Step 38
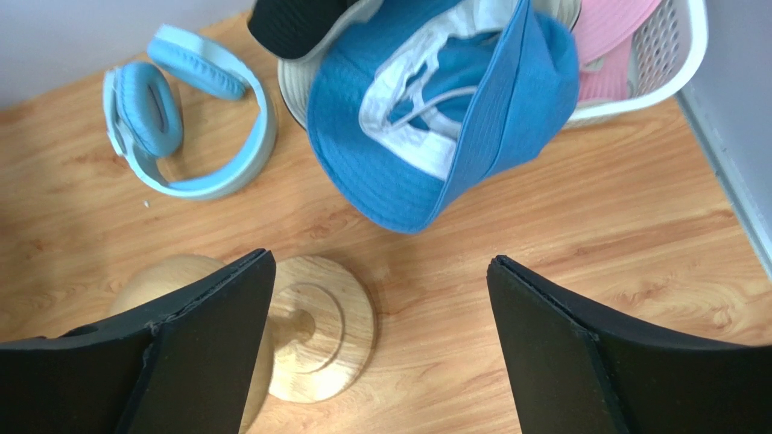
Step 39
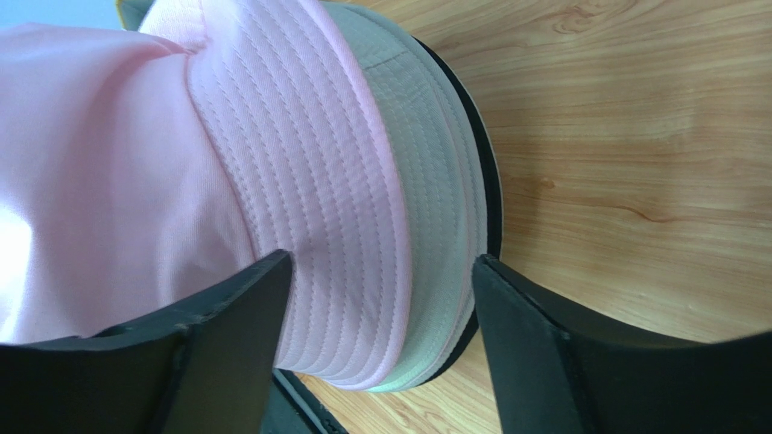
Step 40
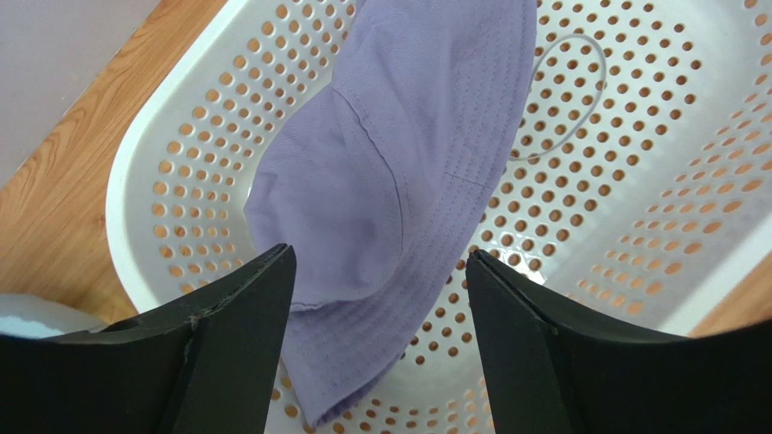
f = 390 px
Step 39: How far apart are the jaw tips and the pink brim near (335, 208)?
~2.6 centimetres
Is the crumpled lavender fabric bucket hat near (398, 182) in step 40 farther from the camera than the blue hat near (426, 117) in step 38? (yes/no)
no
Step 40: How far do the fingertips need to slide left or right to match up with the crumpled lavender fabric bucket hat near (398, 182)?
right: 0.9 centimetres
